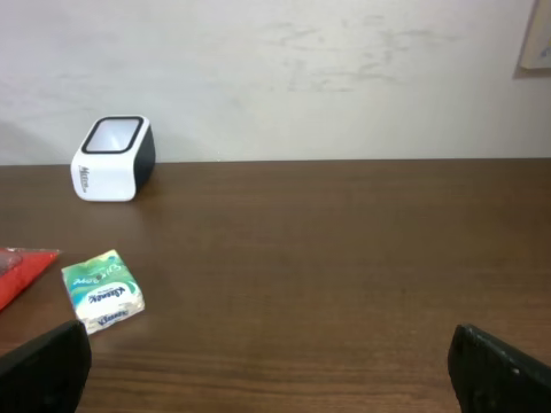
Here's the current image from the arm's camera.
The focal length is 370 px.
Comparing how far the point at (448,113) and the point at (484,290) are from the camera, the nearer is the point at (484,290).
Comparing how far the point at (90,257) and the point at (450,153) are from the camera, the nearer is the point at (90,257).
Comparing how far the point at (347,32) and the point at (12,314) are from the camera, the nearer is the point at (12,314).
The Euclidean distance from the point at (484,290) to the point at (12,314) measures 437 millimetres.
